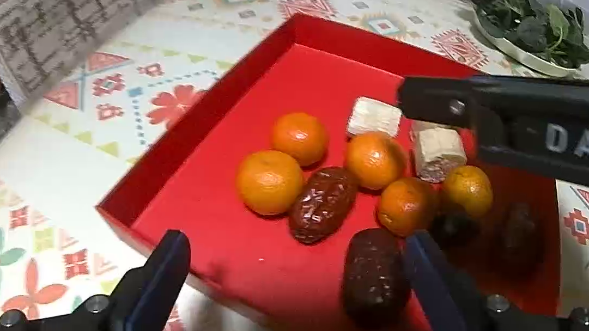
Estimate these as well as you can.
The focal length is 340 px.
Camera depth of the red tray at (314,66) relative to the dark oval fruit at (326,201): farther.
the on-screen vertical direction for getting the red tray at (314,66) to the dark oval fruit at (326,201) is down
